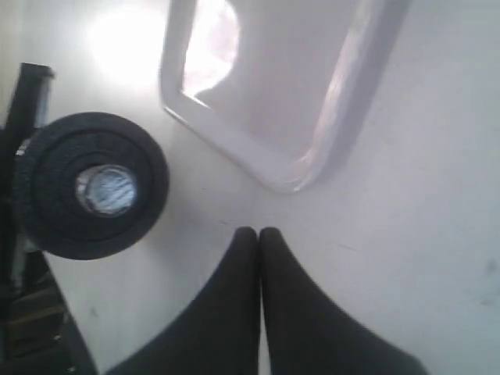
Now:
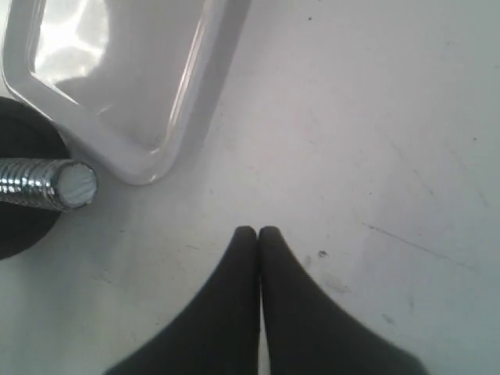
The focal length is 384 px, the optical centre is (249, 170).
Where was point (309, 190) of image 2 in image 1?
[495, 188]
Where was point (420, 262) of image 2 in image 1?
out of view
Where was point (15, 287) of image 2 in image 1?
[175, 285]
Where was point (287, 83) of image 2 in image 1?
[458, 71]
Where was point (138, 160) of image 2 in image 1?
[286, 165]
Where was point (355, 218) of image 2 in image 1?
out of view
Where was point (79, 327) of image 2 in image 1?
hidden
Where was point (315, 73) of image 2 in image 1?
[494, 56]
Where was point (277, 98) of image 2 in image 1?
[445, 89]
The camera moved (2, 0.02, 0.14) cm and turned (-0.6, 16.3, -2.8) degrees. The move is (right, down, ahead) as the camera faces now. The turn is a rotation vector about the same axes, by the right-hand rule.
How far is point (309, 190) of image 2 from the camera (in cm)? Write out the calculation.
In image 1: (495, 188)
Lens distortion: small
With the camera's turn undone = (495, 188) rotated by (0.6, -16.3, 2.8) degrees = (361, 190)
Shift in x = 361 - 309 = 52 px
Pixels from centre = 361 - 249 = 112 px
Depth = (focal length × move right - pixels from centre × move ahead) / shift = (384 × 2 - 112 × 0.14) / 52 = (768 - 15.68) / 52 = 752.32 / 52 = 14.5 cm
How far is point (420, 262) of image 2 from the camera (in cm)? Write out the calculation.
In image 1: out of view, so can't triangulate
Depth by eye ≈ 13.2 cm
